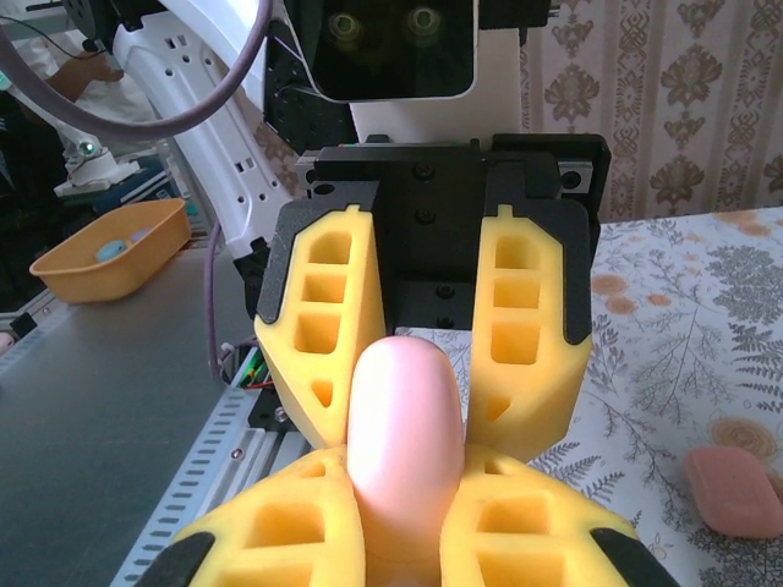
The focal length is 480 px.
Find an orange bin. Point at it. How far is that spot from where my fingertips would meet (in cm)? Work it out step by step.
Where the fingertips would meet: at (401, 475), depth ≈ 9.3 cm
Orange bin: at (131, 265), depth ≈ 70.1 cm
Ahead = object depth - fingertip depth = 70.1 - 9.3 = 60.8 cm
Right of the fingertips ≈ -39.0 cm
Down from the fingertips ≈ -7.6 cm
Total distance = √(ahead² + right² + down²) = √(60.8² + (-39.0)² + (-7.6)²) = 72.6 cm
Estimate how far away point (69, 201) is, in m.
1.185
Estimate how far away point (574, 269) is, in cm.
11.2
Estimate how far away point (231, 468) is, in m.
0.408
